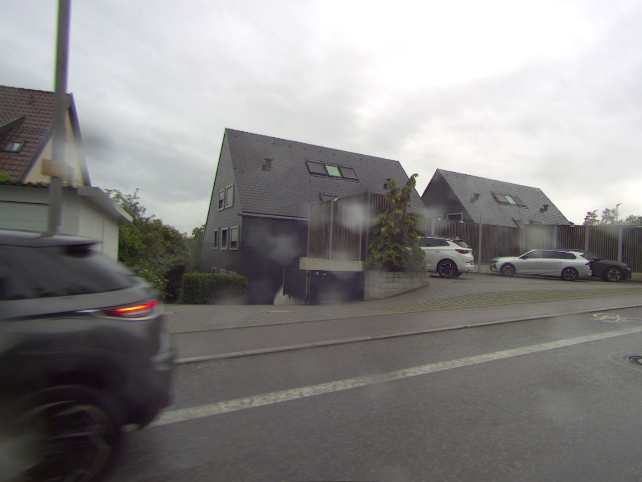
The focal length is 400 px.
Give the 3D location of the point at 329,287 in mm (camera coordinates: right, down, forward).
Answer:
(269, 1427, 12621)

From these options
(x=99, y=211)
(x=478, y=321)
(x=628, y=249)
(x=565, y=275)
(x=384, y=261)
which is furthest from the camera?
(x=628, y=249)

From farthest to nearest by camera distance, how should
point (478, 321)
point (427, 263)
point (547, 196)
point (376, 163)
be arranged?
1. point (547, 196)
2. point (376, 163)
3. point (427, 263)
4. point (478, 321)

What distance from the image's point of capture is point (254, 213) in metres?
24.2

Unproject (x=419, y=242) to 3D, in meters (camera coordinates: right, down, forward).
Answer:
(3.21, 0.03, 12.77)

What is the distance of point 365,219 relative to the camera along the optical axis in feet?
43.7

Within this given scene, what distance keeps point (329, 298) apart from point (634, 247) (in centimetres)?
1983

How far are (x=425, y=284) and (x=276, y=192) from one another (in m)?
15.9

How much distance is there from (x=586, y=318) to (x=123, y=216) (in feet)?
48.6

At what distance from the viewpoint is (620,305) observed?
9782mm

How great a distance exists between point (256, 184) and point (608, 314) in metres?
21.2

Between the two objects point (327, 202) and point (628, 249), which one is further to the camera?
point (628, 249)

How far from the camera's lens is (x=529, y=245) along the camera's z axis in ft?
76.9

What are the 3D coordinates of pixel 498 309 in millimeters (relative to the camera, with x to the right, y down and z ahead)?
(3873, 1436, 8438)

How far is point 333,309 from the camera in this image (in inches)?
334

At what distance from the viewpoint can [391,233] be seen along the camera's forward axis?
45.2ft

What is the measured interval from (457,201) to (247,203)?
20.4 metres

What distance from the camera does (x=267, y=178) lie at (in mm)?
27027

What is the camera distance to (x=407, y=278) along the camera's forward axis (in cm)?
1260

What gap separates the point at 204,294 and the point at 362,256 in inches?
426

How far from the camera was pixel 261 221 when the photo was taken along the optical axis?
2437 cm

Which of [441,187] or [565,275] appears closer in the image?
[565,275]

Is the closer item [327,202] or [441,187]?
[327,202]
